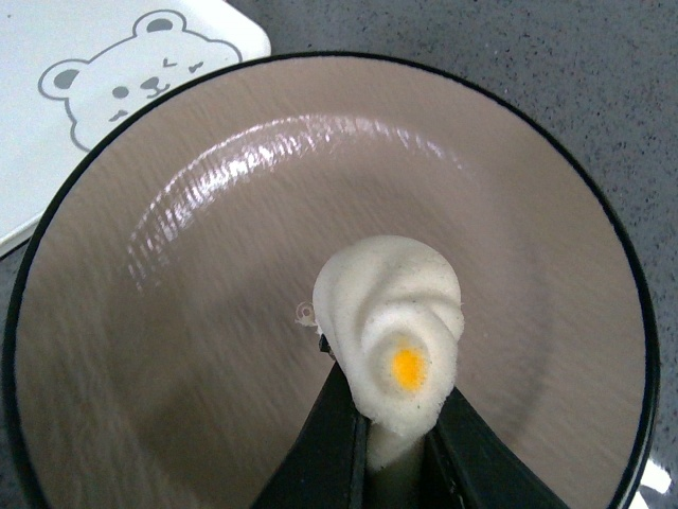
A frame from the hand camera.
**Pixel (102, 204) is further than the bun near (394, 330) by how much (cm)? Format: JSON**
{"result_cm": 9.0}

**The bear-printed tray near (33, 160) is further than the plate near (191, 317) by how much (cm)? Format: JSON**
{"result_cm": 7.3}

**Pixel (360, 138) is further than pixel (55, 309) by how much (cm)? Format: JSON**
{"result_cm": 5.1}

**Pixel (239, 232) is further than pixel (652, 413) by how much (cm)? Format: JSON**
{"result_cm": 5.2}

**Pixel (277, 380) is further than pixel (627, 470) by how much (cm)? Format: JSON**
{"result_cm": 3.4}

**how far apart pixel (627, 470) and the bun near (394, 330)
Use cm. Format: JSON**
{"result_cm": 9.9}

**Could you tell me how far apart the bear-printed tray near (33, 160) and the plate near (191, 317) really are (cm)? Format: JSON**
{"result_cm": 15.6}

